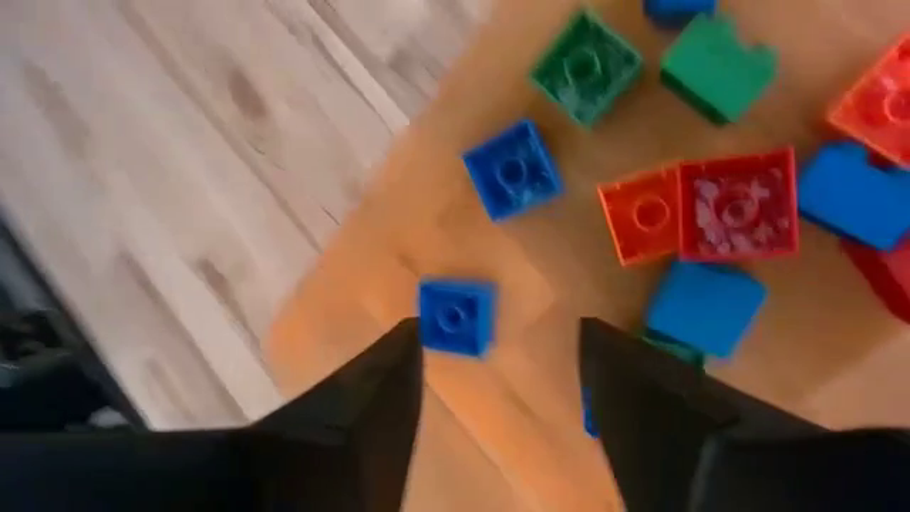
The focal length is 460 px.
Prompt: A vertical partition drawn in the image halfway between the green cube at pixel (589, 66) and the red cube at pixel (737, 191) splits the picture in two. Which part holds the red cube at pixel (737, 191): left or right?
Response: right

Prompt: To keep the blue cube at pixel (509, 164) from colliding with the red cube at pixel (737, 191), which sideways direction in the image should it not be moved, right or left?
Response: right

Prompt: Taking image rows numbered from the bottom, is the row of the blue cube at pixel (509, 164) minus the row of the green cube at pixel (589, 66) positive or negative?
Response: negative

